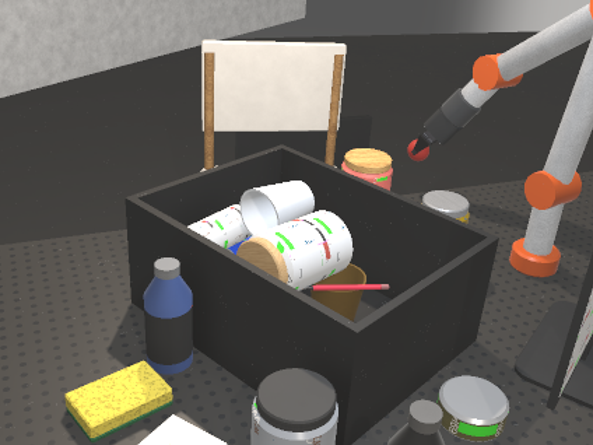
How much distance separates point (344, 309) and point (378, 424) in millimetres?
175

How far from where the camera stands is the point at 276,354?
84.0 cm

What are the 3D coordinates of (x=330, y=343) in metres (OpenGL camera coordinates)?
(0.037, -0.130, -0.765)

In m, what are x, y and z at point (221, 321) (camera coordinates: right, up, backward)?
(-0.093, -0.124, -0.897)

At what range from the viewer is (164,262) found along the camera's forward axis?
87.0 cm

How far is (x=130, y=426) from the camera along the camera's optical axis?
32.72 inches

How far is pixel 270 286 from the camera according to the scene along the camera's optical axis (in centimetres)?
80.6

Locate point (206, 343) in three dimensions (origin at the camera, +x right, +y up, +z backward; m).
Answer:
(-0.117, -0.159, -0.938)

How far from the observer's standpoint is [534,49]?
1119 mm

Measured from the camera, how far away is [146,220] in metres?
0.944

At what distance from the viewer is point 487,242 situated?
0.914 metres

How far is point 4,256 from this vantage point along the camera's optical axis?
44.52 inches

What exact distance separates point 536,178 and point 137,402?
68.9 centimetres

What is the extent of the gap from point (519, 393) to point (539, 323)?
0.173 m

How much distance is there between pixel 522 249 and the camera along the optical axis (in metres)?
1.178
